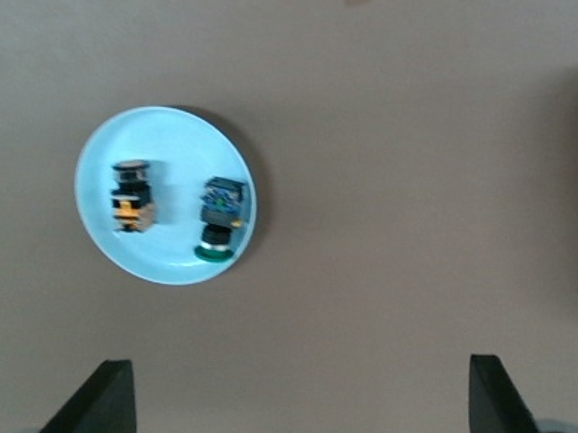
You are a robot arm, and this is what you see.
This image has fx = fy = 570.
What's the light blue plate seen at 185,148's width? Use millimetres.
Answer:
About 185 mm.
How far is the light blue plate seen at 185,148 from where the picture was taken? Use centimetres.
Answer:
56.3 cm.
